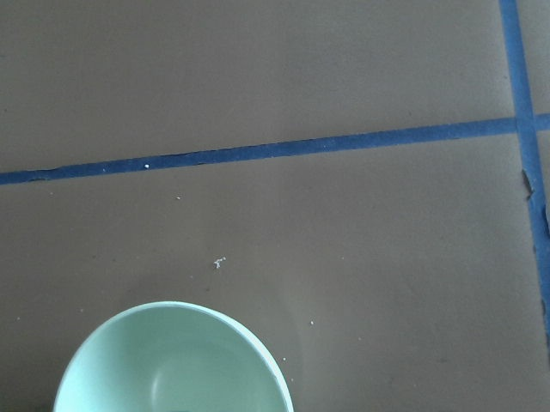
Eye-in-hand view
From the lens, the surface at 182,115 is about 28.9 centimeters away.
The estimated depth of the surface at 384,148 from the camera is 25.7 centimeters.
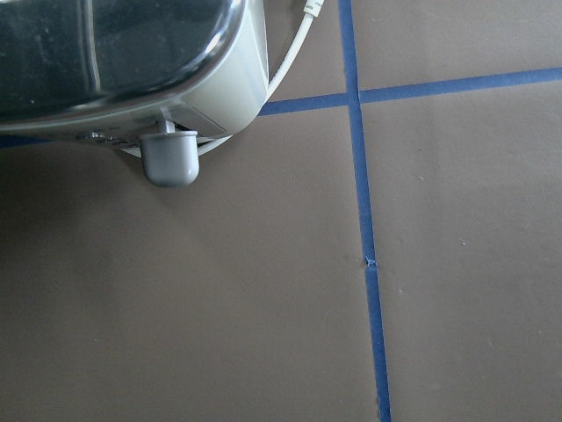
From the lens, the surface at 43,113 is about 15.2 centimeters away.
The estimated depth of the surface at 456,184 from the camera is 32.9 centimeters.
